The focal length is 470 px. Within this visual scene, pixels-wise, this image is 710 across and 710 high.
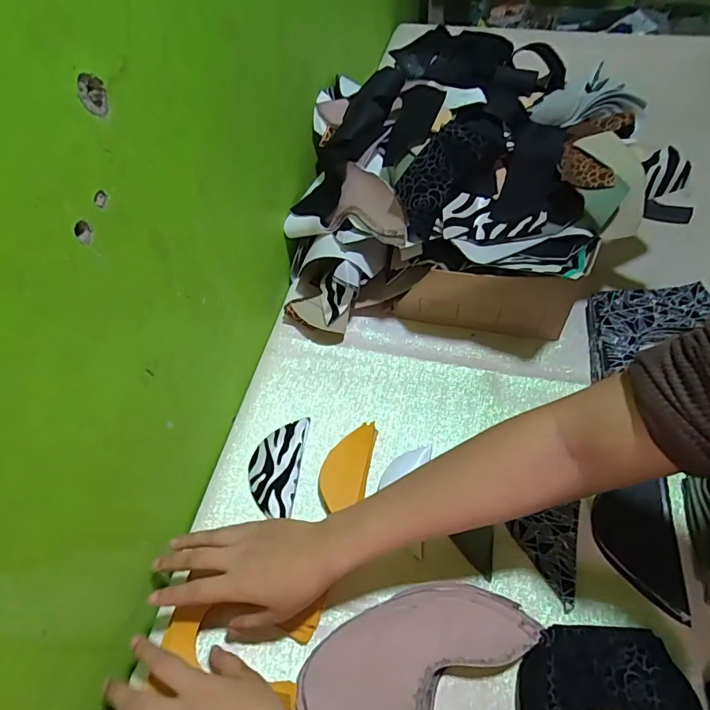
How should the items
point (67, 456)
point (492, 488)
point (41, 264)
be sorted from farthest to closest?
point (492, 488) > point (67, 456) > point (41, 264)

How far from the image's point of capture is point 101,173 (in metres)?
0.287

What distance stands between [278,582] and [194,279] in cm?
26.0

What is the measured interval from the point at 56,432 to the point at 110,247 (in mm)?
122

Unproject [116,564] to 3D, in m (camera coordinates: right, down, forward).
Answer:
(-0.192, 0.168, 0.374)

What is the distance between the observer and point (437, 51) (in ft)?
1.815

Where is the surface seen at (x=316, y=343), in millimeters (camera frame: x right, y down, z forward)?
(-47, -14, 569)

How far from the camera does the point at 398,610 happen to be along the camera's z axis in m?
0.395

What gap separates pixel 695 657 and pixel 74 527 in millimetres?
492

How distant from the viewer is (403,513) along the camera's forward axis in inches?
14.11

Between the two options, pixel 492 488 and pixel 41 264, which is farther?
pixel 492 488

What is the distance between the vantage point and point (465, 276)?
0.479 meters

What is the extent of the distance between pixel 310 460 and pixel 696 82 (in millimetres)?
908

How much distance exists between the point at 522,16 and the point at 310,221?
0.868m

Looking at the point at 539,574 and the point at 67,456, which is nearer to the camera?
the point at 67,456

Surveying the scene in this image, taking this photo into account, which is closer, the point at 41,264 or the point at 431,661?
the point at 41,264

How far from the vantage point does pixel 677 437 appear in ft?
0.875

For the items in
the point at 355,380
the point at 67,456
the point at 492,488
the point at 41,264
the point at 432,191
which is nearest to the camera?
the point at 41,264

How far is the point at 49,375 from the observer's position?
280 mm

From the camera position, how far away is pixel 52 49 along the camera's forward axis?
243 millimetres

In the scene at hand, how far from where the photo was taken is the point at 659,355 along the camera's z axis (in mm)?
284

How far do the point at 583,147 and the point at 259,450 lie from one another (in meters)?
0.470

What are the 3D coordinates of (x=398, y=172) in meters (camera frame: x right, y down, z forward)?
(0.045, -0.185, 0.473)
